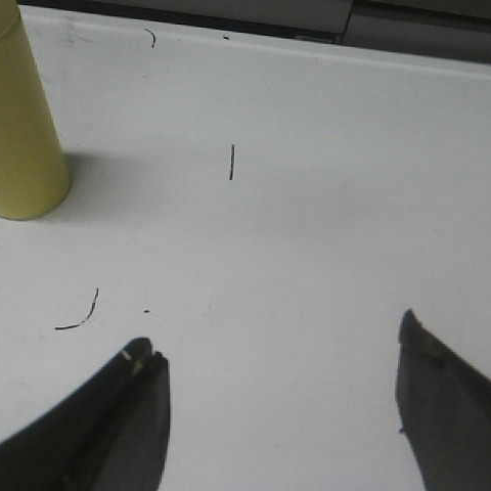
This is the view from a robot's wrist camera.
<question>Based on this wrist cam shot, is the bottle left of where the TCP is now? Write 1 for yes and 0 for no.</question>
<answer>1</answer>
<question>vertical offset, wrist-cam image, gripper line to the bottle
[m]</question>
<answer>up: 0.021</answer>
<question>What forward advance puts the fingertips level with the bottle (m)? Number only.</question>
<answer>0.196</answer>
